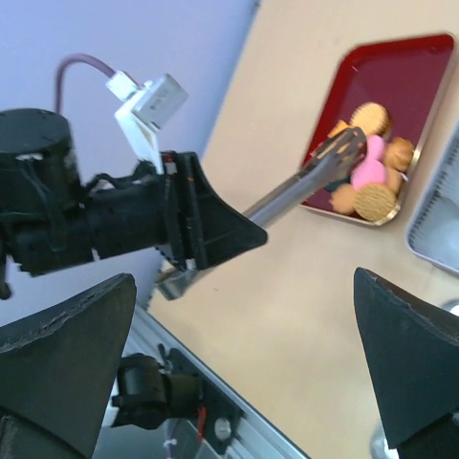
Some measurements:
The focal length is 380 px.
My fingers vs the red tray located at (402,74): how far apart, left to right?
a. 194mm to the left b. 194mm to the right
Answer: b. 194mm to the right
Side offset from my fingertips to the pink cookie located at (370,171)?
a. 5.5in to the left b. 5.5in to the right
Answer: b. 5.5in to the right
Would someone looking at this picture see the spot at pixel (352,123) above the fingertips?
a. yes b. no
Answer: a. yes
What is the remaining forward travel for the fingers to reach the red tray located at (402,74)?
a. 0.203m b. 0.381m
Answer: b. 0.381m
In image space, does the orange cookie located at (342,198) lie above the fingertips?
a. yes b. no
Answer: a. yes
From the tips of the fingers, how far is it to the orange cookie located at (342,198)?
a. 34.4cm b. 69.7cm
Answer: a. 34.4cm
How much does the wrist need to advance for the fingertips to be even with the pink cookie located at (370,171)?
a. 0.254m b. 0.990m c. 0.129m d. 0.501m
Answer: a. 0.254m
